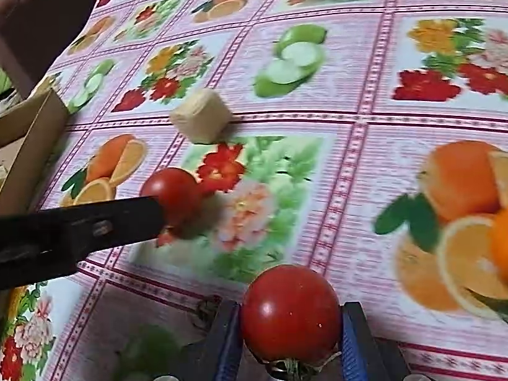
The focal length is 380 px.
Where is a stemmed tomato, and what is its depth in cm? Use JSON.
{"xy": [290, 315], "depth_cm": 10.4}
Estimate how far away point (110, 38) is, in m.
0.425
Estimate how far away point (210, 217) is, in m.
0.202
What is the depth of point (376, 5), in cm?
26.7
